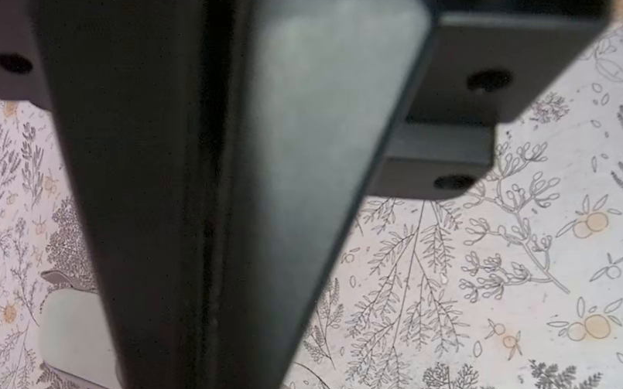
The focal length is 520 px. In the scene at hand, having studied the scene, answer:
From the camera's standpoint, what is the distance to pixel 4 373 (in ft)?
1.555

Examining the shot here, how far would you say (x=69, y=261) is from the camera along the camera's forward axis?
0.491m

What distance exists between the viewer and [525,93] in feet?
0.327

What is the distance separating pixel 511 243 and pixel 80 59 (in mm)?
344

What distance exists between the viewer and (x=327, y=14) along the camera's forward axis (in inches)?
2.36

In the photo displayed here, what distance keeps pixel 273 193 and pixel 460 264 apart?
0.329 metres

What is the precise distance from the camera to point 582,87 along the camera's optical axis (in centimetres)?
38.8

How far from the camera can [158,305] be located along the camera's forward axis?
0.196ft

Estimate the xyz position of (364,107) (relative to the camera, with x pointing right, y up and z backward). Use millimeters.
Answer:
(5, 8, -61)

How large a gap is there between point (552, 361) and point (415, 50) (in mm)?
321

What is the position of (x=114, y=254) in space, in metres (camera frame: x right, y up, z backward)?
(-0.024, -0.007, -0.059)

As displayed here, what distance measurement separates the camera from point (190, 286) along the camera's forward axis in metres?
0.061

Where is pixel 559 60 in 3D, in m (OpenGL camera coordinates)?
(0.034, 0.017, -0.091)

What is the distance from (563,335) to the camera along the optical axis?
0.339 metres

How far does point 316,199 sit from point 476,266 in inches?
12.85

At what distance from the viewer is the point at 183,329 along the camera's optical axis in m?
0.060

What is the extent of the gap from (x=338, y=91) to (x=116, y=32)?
0.083 feet
